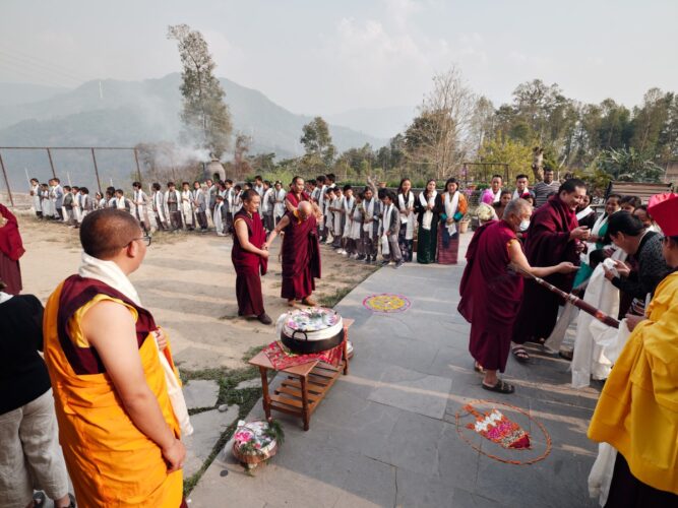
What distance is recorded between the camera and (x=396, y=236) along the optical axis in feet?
26.2

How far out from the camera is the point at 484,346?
3.53 meters

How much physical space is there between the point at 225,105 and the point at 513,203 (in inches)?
1406

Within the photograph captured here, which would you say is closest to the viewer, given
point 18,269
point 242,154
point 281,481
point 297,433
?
point 281,481

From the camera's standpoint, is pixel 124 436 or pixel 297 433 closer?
pixel 124 436

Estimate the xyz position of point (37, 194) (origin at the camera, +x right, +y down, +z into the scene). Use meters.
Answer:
(-13.09, -2.58, 15.32)

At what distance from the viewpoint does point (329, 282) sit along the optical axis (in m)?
7.16

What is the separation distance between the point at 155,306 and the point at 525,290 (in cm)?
581

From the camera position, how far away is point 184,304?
6273 mm

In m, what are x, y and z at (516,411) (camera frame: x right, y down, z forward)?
(1.65, 1.47, 3.28)

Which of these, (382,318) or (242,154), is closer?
(382,318)

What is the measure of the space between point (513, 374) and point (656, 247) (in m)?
1.93

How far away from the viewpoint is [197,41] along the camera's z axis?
1193 inches

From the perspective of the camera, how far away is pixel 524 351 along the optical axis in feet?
13.8

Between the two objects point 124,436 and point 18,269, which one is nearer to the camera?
point 124,436

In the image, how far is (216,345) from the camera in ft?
15.6

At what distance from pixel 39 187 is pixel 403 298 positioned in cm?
1714

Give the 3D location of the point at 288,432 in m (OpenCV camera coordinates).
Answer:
(-0.44, 1.56, 3.09)

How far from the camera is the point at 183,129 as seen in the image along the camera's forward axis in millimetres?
36875

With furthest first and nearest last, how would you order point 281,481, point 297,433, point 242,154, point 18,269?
point 242,154 → point 18,269 → point 297,433 → point 281,481

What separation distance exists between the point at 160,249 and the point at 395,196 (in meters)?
6.84

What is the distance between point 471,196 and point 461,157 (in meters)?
4.95

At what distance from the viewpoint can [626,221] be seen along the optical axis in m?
2.92
